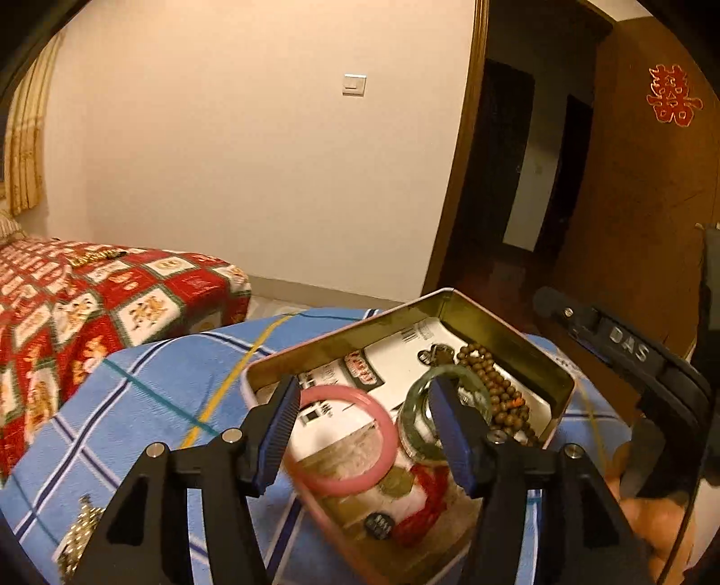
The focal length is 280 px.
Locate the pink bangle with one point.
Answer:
[383, 424]

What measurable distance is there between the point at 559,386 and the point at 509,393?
4.8 cm

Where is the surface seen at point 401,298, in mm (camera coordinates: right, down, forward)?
(184, -58, 1315)

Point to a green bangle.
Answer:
(411, 407)

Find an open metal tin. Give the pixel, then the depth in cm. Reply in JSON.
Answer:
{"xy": [509, 342], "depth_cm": 20.8}

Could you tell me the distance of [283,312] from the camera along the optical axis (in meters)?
1.293

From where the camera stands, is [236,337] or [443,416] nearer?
[443,416]

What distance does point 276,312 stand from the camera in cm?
127.8

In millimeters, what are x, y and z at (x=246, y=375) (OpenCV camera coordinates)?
(-64, 36, 140)

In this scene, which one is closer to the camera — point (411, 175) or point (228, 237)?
point (411, 175)

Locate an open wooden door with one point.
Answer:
(651,203)

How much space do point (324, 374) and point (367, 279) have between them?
3.603 ft

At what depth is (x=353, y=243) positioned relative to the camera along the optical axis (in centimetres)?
118.1

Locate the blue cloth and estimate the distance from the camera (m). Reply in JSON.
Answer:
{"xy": [156, 383], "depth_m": 0.157}

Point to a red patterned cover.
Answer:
(68, 305)

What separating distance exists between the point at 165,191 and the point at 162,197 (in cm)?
4.3

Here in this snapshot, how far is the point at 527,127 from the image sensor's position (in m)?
1.900

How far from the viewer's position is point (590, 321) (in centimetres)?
9.5

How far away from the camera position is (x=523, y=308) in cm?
173.9

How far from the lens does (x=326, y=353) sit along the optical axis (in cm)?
19.1

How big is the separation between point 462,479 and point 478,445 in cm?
1.2

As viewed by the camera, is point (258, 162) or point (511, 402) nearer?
point (511, 402)

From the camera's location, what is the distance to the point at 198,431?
142 mm
